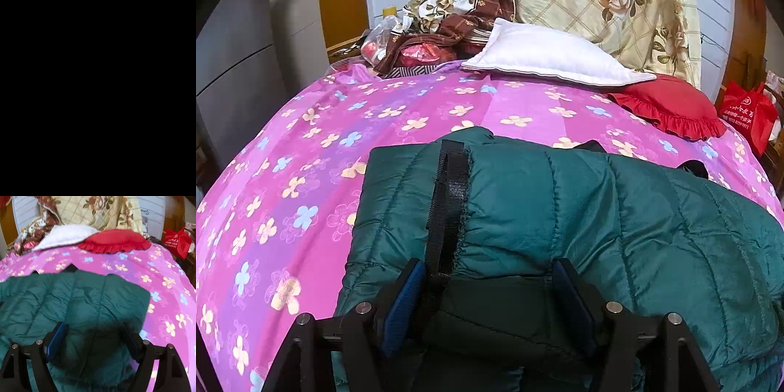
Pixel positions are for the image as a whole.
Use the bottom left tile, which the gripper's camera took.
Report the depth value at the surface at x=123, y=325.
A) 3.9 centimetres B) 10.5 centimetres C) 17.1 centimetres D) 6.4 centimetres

B) 10.5 centimetres

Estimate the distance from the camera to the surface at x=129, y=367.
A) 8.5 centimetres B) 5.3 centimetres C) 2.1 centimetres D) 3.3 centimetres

A) 8.5 centimetres

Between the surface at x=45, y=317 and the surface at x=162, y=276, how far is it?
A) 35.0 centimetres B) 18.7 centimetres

A) 35.0 centimetres

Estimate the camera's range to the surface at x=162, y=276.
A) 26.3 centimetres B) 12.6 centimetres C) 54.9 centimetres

A) 26.3 centimetres

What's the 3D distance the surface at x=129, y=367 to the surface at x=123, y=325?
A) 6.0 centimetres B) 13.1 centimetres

A) 6.0 centimetres

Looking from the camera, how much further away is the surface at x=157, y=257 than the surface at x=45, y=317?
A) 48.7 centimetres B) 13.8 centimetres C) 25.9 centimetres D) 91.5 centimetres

C) 25.9 centimetres

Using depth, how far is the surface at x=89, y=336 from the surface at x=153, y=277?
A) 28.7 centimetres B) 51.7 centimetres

A) 28.7 centimetres

